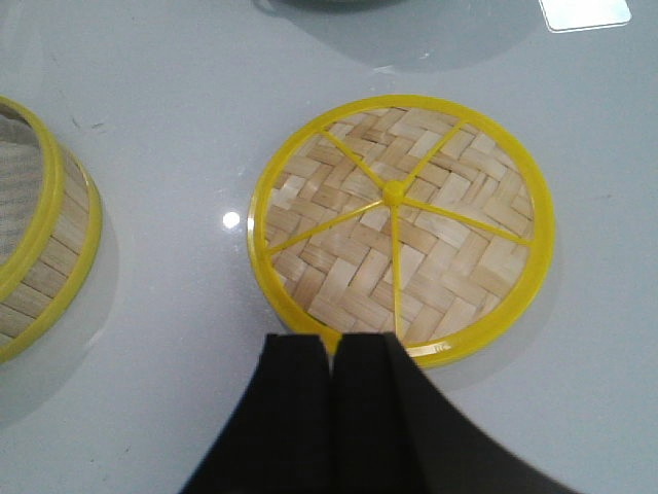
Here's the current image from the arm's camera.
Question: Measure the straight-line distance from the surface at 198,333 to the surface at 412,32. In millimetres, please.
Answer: 328 mm

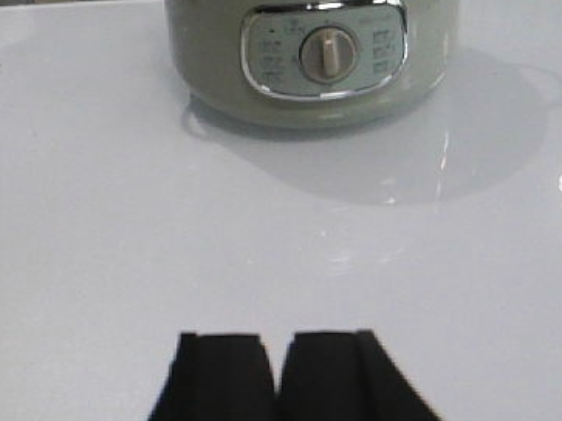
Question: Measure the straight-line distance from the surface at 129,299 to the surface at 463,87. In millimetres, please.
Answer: 346 mm

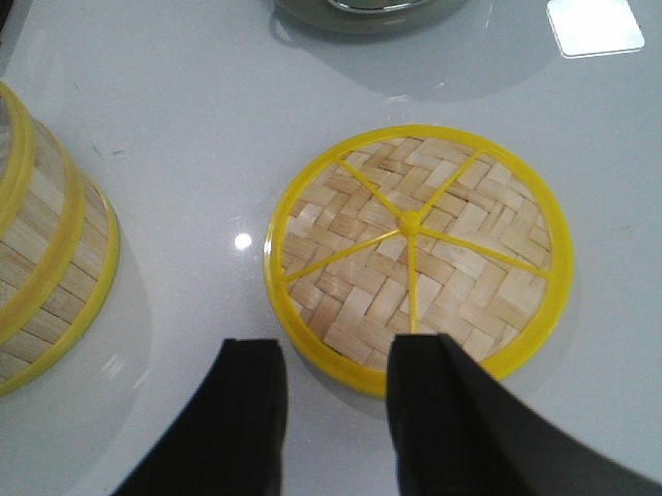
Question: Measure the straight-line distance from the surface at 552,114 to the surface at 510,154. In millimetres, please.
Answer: 75 mm

